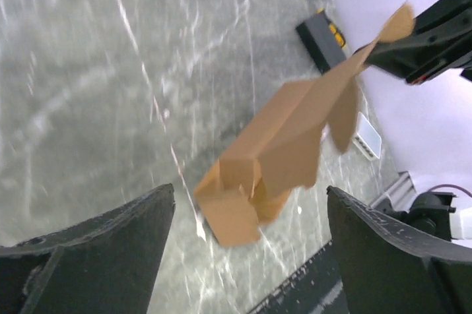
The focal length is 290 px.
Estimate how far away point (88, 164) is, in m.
0.264
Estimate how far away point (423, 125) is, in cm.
74.0
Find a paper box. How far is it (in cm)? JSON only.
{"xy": [267, 165], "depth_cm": 26.3}
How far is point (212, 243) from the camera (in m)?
0.331
